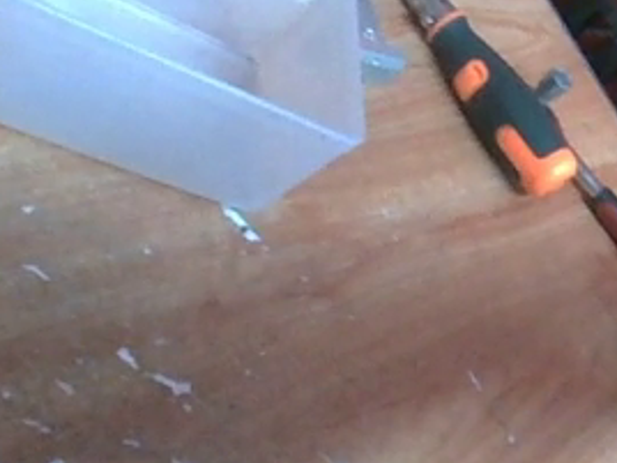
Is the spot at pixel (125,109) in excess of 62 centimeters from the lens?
No
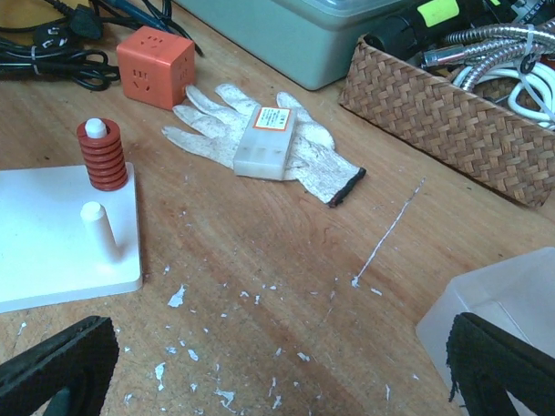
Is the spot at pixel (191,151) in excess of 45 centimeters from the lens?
No
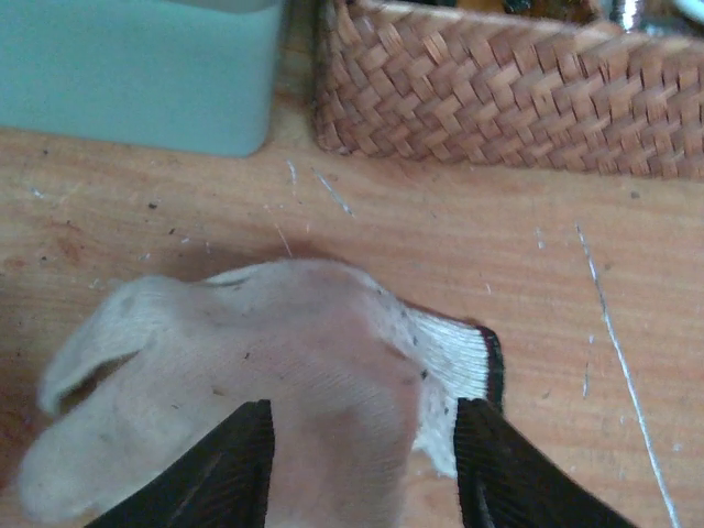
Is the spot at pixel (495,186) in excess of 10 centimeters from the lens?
Yes
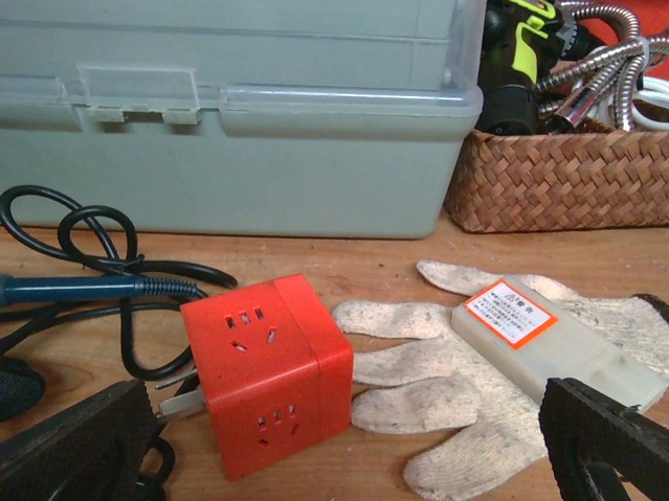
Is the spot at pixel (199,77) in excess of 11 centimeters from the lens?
Yes
